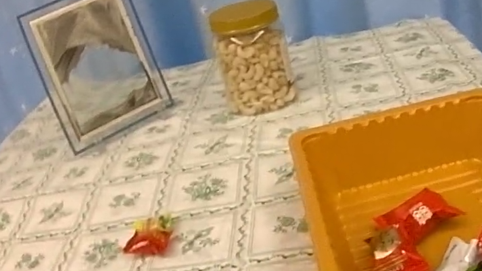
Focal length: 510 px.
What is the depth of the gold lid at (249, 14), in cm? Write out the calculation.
True span ≈ 9.1 cm
Edge pixels: (209, 23), (277, 9)
Span in pixels = sqrt((277 - 209)^2 + (23 - 9)^2) = 69 px
Distance from the camera = focal length * true span / span in pixels = 510 * 9.1 / 69 = 67.3 cm
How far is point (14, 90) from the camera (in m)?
1.003
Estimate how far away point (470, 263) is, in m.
0.357
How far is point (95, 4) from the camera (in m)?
0.670
